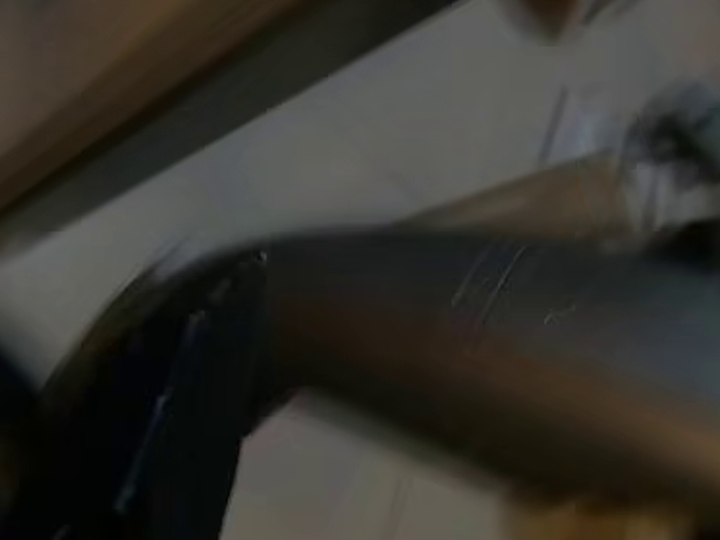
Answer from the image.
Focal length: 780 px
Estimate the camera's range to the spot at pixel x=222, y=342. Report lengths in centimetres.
9.6 centimetres
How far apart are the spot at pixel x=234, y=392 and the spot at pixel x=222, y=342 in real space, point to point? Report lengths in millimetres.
8 millimetres
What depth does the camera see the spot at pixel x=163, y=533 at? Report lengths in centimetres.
7.5 centimetres
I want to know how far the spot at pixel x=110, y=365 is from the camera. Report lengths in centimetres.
8.3 centimetres
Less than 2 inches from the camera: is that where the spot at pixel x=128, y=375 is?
no
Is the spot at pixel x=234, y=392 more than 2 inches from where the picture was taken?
yes
